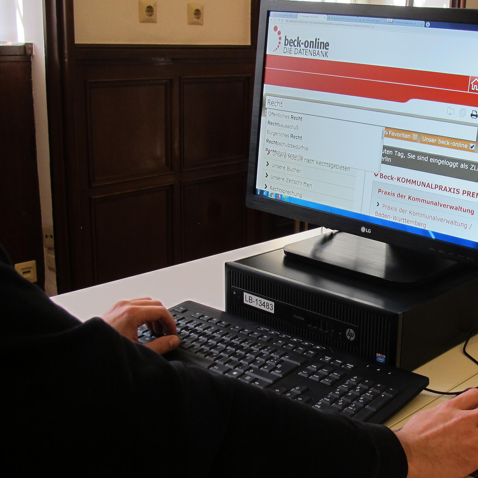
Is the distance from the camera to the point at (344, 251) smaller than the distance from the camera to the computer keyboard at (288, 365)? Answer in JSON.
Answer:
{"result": false}
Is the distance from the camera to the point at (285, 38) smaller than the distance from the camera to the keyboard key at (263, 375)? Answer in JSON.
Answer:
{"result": false}
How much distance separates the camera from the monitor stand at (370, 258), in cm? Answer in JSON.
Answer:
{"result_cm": 145}
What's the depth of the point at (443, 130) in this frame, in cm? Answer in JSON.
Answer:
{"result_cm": 130}
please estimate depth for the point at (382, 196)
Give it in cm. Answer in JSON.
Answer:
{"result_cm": 138}
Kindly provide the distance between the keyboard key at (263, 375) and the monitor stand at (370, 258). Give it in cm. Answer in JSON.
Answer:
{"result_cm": 29}
